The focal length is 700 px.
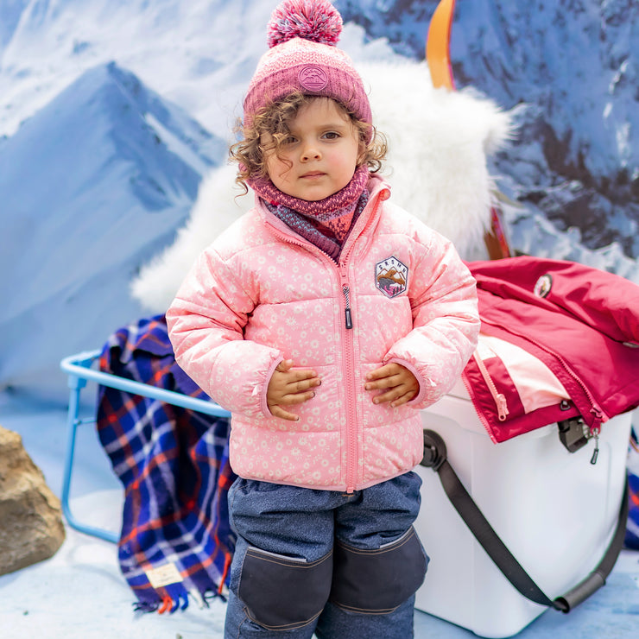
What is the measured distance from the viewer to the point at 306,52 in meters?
0.86

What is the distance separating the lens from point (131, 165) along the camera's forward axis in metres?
2.03

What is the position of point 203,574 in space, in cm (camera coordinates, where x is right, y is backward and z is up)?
(-22, -133, -49)

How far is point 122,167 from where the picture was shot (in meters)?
2.02

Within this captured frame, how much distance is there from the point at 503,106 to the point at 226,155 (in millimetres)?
710

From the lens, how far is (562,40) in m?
1.61

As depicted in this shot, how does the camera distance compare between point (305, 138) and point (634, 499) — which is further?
point (634, 499)

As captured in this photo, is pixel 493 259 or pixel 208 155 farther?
pixel 208 155

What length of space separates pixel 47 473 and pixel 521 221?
1322 millimetres

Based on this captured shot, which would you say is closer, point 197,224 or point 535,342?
point 535,342

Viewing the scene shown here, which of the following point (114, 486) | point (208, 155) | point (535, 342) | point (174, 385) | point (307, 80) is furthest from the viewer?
point (208, 155)

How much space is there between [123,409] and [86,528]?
0.26m

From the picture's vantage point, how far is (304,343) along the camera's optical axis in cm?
86

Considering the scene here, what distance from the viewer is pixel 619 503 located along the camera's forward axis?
51.8 inches

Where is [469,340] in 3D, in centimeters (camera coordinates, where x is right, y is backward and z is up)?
(19, -90, -3)

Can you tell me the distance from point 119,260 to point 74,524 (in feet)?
2.63

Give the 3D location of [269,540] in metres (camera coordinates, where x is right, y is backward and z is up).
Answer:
(-0.06, -0.89, -0.28)

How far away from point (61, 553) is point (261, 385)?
2.89ft

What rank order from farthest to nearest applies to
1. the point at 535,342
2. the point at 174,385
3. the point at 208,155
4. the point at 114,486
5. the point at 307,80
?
the point at 208,155, the point at 114,486, the point at 174,385, the point at 535,342, the point at 307,80

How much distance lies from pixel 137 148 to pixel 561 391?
4.79 feet

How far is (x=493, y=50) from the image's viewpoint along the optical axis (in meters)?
1.66

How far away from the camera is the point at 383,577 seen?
3.01ft

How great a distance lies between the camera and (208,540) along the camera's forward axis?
138 cm
